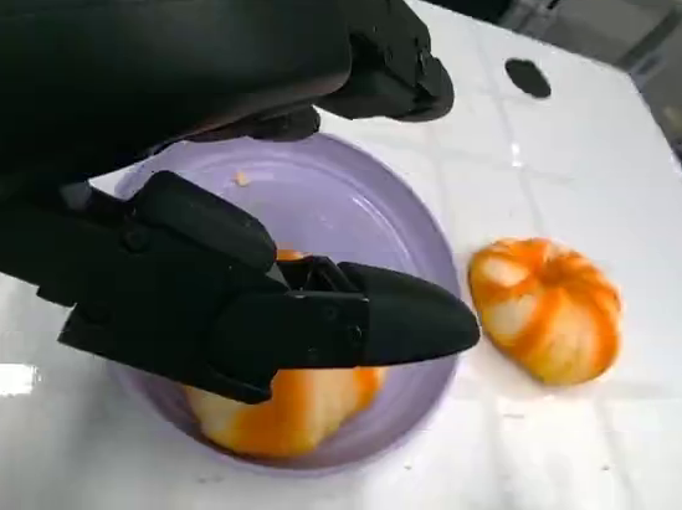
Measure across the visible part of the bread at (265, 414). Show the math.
Real span ≈ 7.2 cm
Endpoints: (195, 417), (359, 412)
Apparent span = √((359 - 195)² + (417 - 412)²) = 164 px
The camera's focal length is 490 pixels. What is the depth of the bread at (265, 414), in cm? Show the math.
Depth = focal length × real span / apparent span = 490 × 7.2 / 164 = 21.5 cm
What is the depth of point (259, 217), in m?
0.288
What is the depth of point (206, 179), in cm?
28.4
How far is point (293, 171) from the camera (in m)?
0.312
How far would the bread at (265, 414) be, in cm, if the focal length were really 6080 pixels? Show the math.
Depth = focal length × real span / apparent span = 6080 × 7.2 / 164 = 266.9 cm
